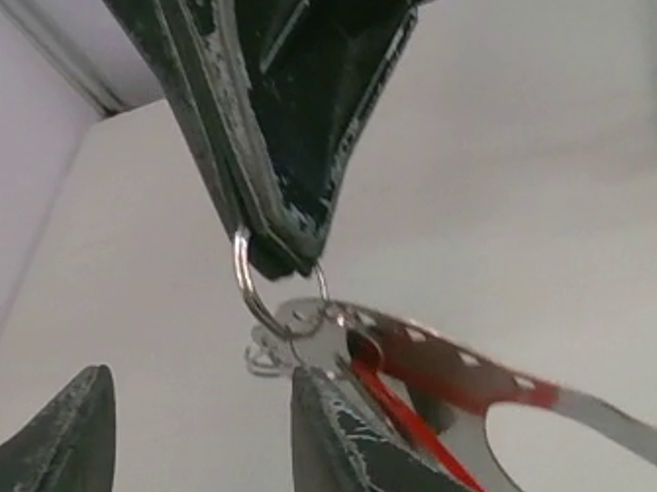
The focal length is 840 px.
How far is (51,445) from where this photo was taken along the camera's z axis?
0.330 feet

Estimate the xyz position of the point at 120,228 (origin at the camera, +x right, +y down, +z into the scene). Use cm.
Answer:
(-23.2, -2.0, 91.5)

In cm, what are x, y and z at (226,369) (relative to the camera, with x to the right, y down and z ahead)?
(-8.8, 10.5, 70.6)

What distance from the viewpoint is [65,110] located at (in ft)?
3.534

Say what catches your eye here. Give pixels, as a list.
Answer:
- red-headed key (399,406)
- thin grey metal keyring (444,363)

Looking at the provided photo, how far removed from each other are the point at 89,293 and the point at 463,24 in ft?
1.514

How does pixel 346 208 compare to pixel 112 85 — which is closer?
pixel 346 208

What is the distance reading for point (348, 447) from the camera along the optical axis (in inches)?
4.11

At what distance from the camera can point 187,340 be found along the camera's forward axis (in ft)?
2.469

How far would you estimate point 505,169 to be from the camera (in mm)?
688

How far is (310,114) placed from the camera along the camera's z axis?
0.167 m

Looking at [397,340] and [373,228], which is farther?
[373,228]

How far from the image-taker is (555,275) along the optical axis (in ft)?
1.992

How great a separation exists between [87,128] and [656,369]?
802 mm

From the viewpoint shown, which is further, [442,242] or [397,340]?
[442,242]

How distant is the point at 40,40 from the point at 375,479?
41.72 inches

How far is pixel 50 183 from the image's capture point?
3.388 ft

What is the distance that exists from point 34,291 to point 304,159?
84.4cm
